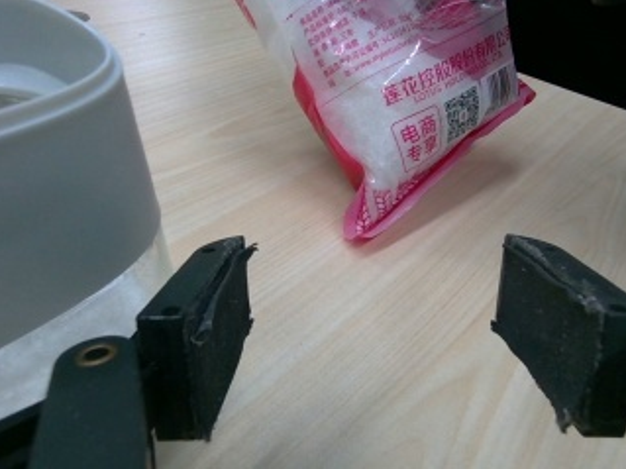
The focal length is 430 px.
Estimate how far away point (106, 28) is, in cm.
36.6
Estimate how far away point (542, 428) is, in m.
0.140
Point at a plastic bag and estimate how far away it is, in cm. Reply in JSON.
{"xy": [397, 63], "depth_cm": 20.2}
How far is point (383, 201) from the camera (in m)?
0.192
